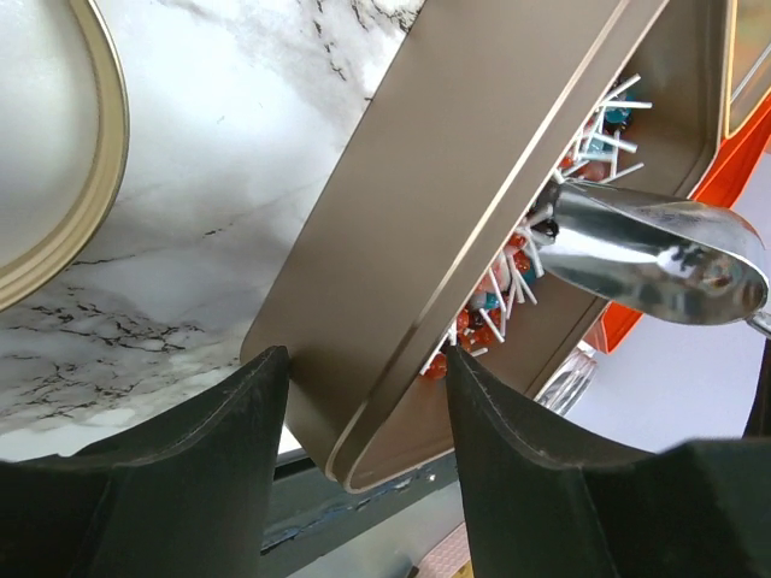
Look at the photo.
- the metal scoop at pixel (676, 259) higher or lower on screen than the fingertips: Higher.
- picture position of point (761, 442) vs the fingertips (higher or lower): Lower.
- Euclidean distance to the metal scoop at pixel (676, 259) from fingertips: 0.117 metres.
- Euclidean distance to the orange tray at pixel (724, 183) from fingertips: 0.423 metres.
